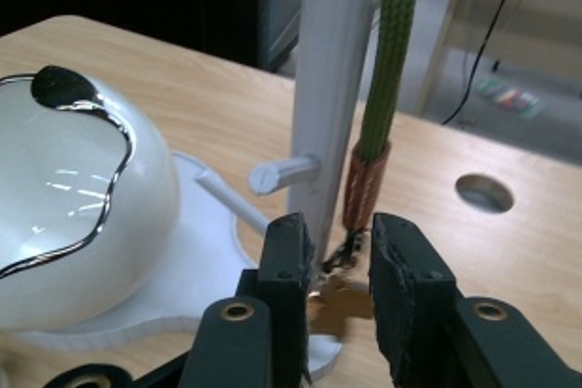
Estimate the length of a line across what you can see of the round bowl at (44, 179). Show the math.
Actual size ≈ 12.2 cm
Edges: (43, 68), (43, 328)
Size in pixels = 328 − 68 = 260 px
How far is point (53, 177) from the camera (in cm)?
24.4
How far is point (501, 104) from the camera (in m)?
1.715
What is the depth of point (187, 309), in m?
0.235
